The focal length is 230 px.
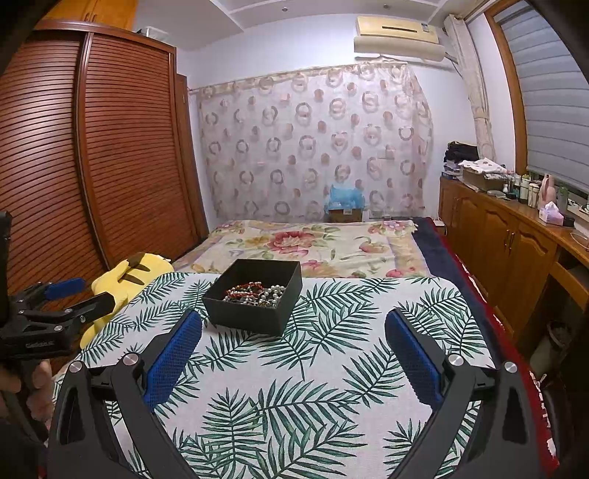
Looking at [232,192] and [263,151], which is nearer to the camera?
[263,151]

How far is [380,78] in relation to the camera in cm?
155.0

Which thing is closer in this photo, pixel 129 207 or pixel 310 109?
pixel 129 207

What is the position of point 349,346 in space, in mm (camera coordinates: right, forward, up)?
(77, 283, -134)

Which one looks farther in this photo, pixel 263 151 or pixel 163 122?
pixel 263 151

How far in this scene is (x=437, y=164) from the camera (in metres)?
1.790

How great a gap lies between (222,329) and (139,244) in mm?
928

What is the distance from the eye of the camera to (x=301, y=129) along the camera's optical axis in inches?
76.16

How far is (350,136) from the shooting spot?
188.2 centimetres

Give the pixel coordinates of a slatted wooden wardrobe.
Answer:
(92, 165)

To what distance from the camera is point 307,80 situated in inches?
67.25

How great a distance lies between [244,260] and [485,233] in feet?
5.241

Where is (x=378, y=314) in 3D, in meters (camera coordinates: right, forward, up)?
(0.134, 0.329, -0.103)

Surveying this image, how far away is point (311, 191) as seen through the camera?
85.52 inches

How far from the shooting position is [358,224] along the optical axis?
4.715 ft

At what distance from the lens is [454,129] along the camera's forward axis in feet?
5.148

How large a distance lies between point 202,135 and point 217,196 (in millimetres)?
713

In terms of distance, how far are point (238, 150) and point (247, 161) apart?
159mm
